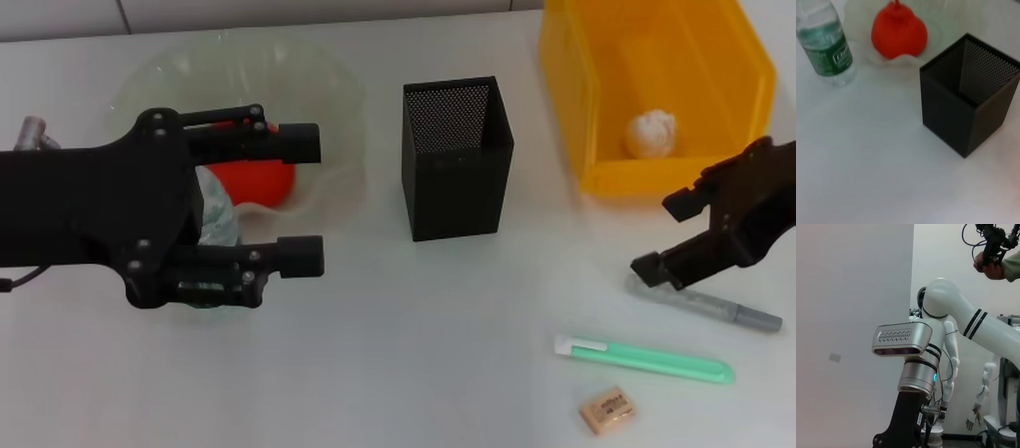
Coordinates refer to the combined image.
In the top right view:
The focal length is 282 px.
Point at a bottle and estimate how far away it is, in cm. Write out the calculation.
Position in the image: (823, 46)
Edges: (802, 47), (843, 32)
Span in the image = sqrt((843 - 802)**2 + (47 - 32)**2) = 44 px
Physical span ~ 5.7 cm
Depth = focal length * physical span / span in the image = 282 * 5.7 / 44 = 36.5 cm
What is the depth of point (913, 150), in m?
0.352
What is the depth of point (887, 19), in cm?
40.9
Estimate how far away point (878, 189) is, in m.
0.331
